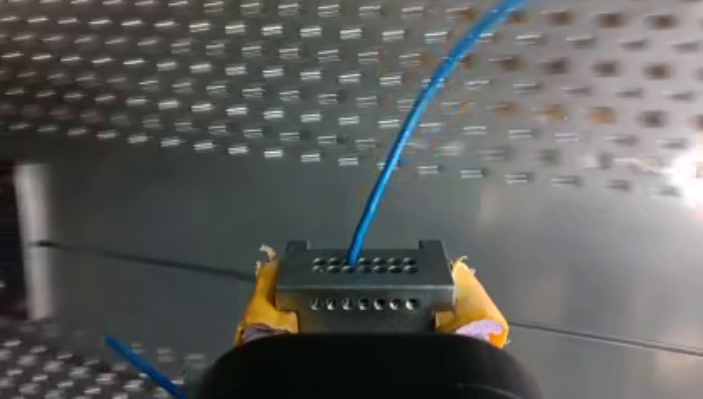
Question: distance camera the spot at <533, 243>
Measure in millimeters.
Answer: Roughly 233 millimeters.

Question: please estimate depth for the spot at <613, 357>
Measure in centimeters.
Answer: Close to 23.1 centimeters.

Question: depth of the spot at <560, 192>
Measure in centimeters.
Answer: About 22.7 centimeters.

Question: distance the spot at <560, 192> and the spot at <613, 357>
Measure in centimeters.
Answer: It's about 8.0 centimeters.

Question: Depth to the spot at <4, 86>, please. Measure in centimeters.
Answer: I'd say 29.6 centimeters.

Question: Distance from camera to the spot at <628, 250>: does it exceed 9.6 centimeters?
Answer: Yes.

